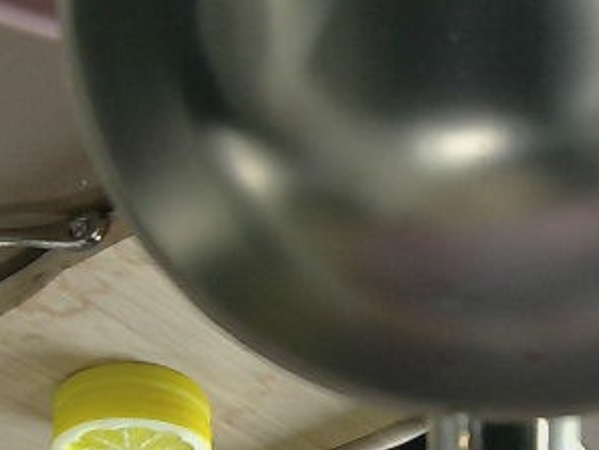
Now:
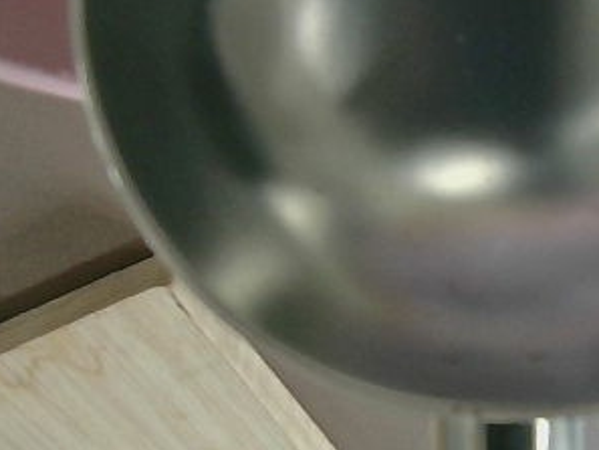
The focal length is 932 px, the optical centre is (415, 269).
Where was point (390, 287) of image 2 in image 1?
moved
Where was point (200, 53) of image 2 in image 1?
moved
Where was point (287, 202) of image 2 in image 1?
moved
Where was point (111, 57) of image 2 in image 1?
on the gripper
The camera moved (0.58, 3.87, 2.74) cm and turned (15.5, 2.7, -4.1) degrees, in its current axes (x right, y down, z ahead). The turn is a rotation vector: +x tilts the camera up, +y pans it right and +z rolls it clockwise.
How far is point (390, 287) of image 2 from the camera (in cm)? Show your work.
In image 1: it moved, so can't triangulate
Depth ~ 10.4 cm
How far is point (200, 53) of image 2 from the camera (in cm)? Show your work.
In image 1: it moved, so can't triangulate
Depth ~ 10.5 cm
